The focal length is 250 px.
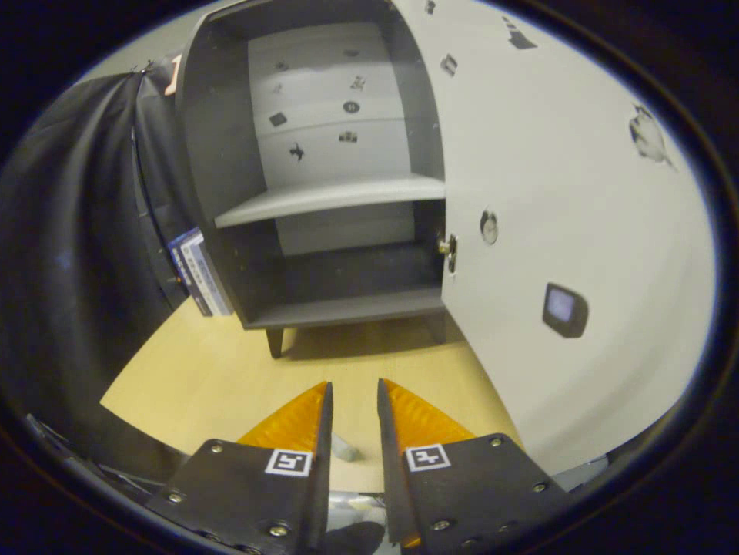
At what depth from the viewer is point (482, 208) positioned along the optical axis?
229mm

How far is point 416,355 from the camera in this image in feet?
1.348

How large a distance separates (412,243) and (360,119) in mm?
359

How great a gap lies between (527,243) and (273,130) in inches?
22.54

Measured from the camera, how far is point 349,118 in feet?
1.518

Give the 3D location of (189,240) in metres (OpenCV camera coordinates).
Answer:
(-0.434, -0.108, 0.496)

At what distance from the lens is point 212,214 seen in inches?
11.67

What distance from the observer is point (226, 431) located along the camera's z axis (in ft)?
0.951

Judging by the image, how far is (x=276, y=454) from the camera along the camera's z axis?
5.8 centimetres

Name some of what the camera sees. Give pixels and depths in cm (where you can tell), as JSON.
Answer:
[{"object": "metal catch", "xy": [447, 247], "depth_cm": 32.4}, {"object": "black cloth", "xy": [78, 254]}, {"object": "bottom board", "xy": [347, 308], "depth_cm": 38.1}, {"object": "light wooden tabletop", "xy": [216, 371], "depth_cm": 40.4}, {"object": "blue-and-white pack", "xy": [203, 267], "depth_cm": 51.0}, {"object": "cabinet", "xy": [316, 193]}]

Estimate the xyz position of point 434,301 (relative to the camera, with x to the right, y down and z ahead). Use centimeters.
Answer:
(10.0, 4.2, 37.6)

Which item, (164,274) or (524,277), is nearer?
(524,277)

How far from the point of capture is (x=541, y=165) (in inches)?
4.99

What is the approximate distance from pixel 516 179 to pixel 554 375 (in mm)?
174

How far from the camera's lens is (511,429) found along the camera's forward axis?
25.9 cm

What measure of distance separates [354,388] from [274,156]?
57.6 cm

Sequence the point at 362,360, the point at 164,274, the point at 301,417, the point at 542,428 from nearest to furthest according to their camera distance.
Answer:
the point at 301,417, the point at 542,428, the point at 362,360, the point at 164,274

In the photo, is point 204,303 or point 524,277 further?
point 204,303
